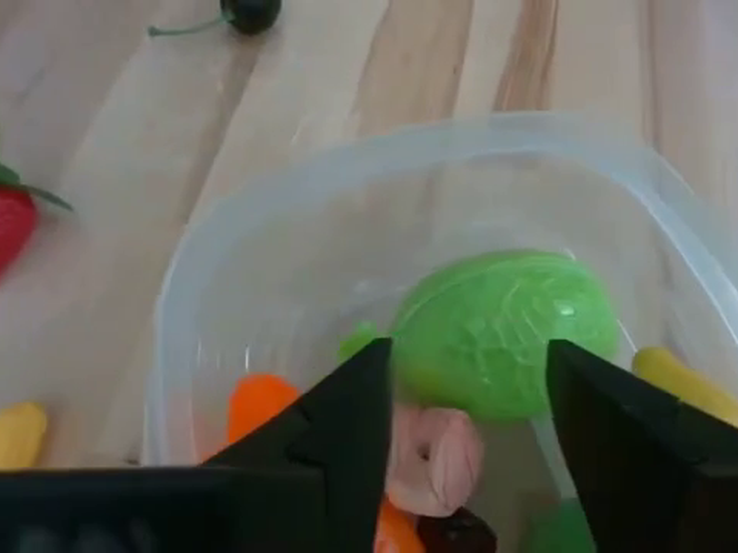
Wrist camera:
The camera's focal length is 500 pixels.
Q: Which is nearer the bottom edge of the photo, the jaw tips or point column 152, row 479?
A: Point column 152, row 479.
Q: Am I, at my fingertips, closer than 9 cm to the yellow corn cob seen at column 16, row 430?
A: No.
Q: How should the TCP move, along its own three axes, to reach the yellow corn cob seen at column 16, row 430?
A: 12.4 cm to the left / 3.1 cm down / 1.4 cm forward.
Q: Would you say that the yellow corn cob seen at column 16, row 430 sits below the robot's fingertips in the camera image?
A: Yes.
